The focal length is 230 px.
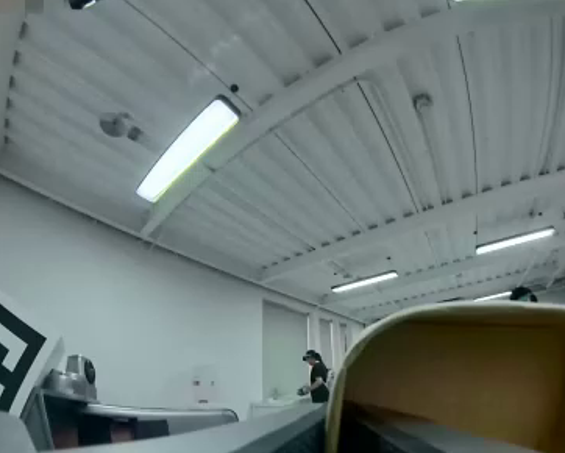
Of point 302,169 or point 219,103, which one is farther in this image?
point 302,169

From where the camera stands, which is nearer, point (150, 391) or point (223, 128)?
point (223, 128)

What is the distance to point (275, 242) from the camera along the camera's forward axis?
3.224 meters

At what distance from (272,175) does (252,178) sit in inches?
7.79

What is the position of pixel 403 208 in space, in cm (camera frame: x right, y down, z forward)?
(136.9, -25.8, 252.0)

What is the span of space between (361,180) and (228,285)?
2501 millimetres

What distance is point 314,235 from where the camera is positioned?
3.053 meters

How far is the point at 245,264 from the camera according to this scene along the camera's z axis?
3.728 metres

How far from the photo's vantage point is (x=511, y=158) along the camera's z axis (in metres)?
1.687

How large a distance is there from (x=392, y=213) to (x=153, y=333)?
3.167 metres

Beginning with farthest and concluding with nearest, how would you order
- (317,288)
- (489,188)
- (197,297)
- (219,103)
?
1. (317,288)
2. (197,297)
3. (489,188)
4. (219,103)

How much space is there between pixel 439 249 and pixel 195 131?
347.7 cm

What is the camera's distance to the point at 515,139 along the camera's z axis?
60.01 inches

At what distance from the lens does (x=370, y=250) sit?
3.290m

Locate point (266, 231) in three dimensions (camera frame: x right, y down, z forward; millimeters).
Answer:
(-208, 66, 3044)

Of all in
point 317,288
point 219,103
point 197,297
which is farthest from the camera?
point 317,288

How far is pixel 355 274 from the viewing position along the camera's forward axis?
3.959 metres

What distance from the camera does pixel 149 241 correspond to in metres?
3.038

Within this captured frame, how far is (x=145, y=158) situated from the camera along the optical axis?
212.1 cm

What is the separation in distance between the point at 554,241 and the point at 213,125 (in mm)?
4955

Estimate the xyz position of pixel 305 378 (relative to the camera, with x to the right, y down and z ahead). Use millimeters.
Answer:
(332, 2915, 3921)

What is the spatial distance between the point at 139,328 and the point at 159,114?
2201 millimetres

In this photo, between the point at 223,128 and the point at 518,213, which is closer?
the point at 223,128
